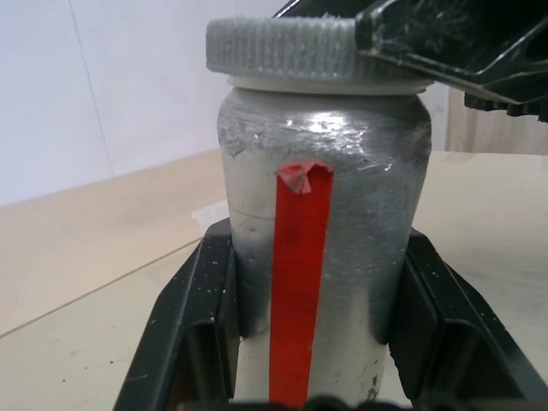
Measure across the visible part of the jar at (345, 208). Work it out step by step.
Real size ≈ 3.7 cm
Opposite edges: (229, 213), (416, 205)
Apparent size = √((416 − 229)² + (213 − 205)²) = 187 px
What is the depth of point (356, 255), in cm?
6.2
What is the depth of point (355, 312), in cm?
6.9
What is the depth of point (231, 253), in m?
0.073
